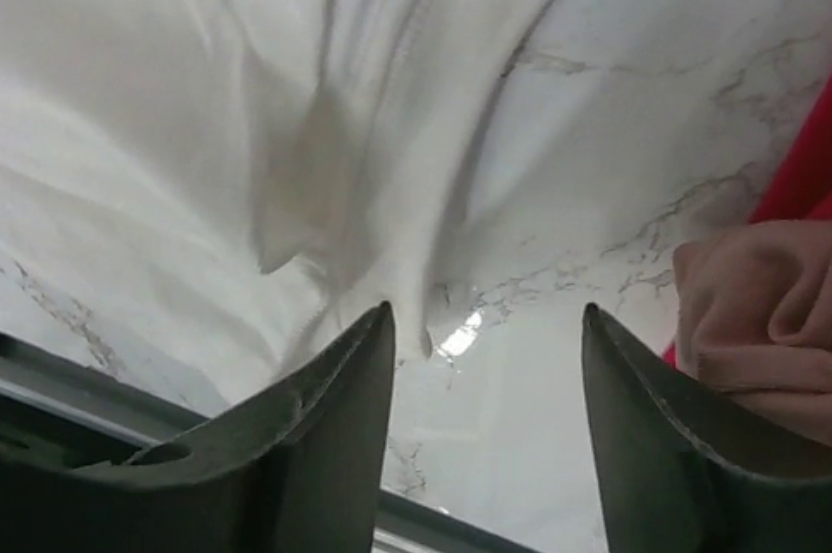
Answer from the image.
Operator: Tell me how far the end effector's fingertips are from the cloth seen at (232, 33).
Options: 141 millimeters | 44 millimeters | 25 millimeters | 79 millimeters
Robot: 79 millimeters
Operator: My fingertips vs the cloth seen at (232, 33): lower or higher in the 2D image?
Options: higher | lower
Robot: lower
